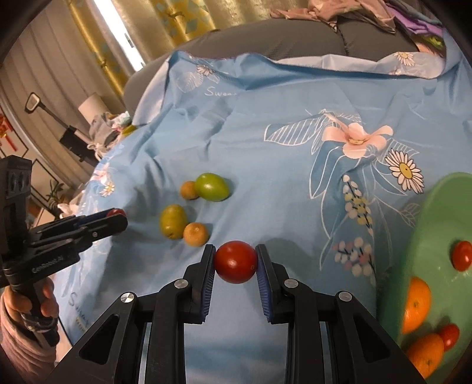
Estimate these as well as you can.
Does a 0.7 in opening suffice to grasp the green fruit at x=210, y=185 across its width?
No.

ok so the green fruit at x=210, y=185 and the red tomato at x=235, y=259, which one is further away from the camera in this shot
The green fruit.

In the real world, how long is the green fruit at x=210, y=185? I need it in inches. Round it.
Approximately 2 in.

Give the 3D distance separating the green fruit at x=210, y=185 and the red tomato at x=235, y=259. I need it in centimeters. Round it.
Approximately 12 cm.

